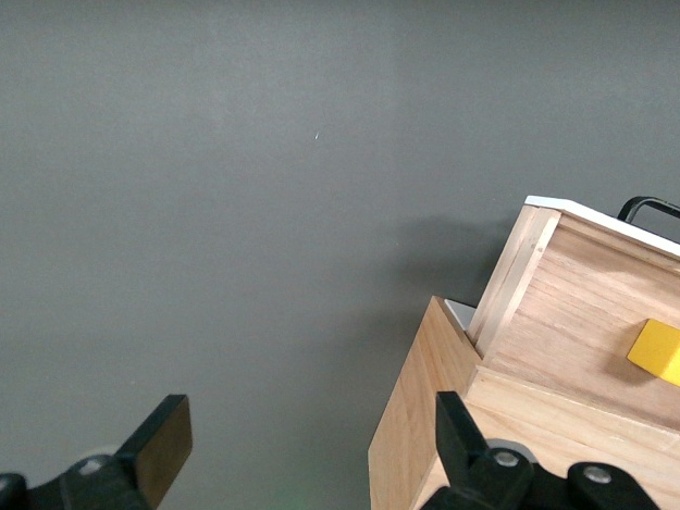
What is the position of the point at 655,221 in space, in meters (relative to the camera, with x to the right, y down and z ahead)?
(0.401, -0.043, 0.530)

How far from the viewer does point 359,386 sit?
0.593 m

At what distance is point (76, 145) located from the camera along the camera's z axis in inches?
20.78

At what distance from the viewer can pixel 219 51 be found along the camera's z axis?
1.636 ft

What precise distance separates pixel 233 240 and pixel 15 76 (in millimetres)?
324

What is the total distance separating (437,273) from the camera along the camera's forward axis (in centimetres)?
55.3

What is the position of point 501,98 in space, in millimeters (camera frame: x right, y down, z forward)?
(192, -187, 502)

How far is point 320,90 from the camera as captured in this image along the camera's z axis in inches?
19.90

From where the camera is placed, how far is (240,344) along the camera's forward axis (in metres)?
0.583

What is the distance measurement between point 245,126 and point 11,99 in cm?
28.9

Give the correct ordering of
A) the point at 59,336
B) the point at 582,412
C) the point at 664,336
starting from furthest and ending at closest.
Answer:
the point at 59,336 → the point at 664,336 → the point at 582,412

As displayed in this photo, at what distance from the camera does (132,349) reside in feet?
1.936

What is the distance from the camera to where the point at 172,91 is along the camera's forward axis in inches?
20.10

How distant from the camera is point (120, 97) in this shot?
1.685 ft

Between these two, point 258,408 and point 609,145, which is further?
point 258,408

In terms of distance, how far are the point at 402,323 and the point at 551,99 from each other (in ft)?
1.090

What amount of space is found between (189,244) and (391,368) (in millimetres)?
320

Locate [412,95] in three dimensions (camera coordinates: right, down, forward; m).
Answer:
(0.087, -0.191, 0.504)

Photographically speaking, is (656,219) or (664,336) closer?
(664,336)

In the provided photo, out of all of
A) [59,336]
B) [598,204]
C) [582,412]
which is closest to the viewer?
[582,412]

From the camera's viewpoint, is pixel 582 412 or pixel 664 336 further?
pixel 664 336

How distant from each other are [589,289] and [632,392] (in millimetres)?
124

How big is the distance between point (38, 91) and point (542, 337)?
0.644m
